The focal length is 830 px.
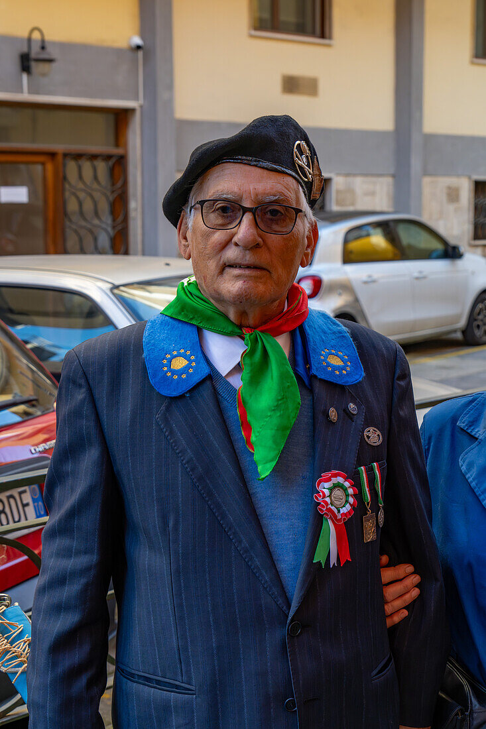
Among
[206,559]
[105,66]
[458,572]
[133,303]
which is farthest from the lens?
[105,66]

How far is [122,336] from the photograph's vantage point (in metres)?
1.76

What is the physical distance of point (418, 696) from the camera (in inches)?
70.3

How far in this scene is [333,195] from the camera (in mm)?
14484

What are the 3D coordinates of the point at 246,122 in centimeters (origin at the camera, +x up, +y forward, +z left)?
(378, 1293, -5)

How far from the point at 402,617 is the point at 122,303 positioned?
9.57 feet

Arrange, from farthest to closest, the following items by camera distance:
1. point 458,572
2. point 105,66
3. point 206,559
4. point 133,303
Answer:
point 105,66
point 133,303
point 458,572
point 206,559

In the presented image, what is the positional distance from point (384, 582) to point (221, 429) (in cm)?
51

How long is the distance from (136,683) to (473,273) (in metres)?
9.52

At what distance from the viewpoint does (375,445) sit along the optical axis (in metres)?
1.76

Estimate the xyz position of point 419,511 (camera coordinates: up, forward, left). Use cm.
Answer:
(-32, 181, -39)

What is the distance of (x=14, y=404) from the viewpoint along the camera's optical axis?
134 inches

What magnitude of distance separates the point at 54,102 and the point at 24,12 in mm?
1189

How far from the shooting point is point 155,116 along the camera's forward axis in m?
12.2

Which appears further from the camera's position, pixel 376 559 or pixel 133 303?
pixel 133 303

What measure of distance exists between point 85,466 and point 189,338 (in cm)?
34

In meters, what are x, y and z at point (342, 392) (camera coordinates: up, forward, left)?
(-0.06, 1.77, -0.21)

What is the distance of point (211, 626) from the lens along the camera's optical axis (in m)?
1.57

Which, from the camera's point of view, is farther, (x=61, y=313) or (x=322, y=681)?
(x=61, y=313)

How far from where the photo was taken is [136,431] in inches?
64.9

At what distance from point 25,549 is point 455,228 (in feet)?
48.8

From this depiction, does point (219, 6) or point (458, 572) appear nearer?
point (458, 572)

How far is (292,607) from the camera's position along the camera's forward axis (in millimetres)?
1570
